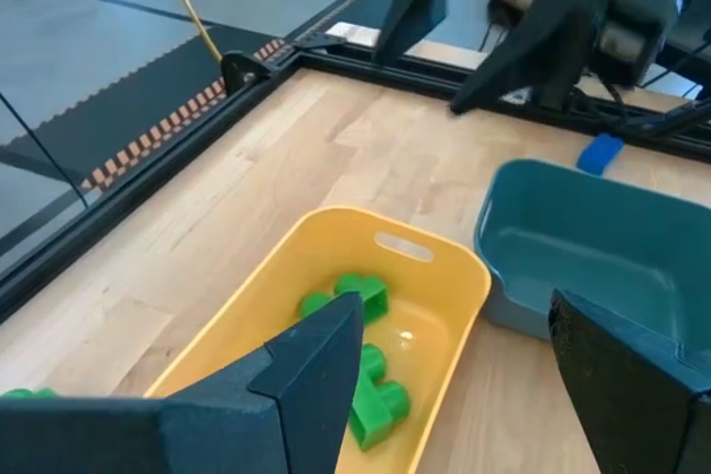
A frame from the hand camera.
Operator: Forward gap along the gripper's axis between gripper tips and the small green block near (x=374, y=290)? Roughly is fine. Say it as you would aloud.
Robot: twenty centimetres
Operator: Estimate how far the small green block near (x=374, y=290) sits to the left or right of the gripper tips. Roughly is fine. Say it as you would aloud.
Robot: left: four centimetres
